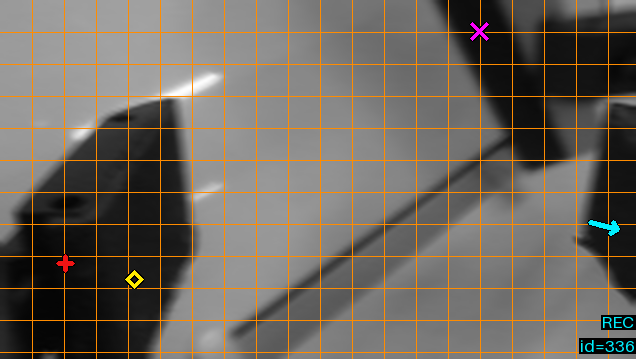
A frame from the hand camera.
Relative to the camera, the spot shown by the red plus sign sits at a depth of 73 millimeters.
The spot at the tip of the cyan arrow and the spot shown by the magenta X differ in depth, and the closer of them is the spot at the tip of the cyan arrow.
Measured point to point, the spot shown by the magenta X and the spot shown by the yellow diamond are 112 millimeters apart.
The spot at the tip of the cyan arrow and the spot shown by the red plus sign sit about 87 millimeters from each other.
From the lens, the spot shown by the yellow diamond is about 84 millimeters away.
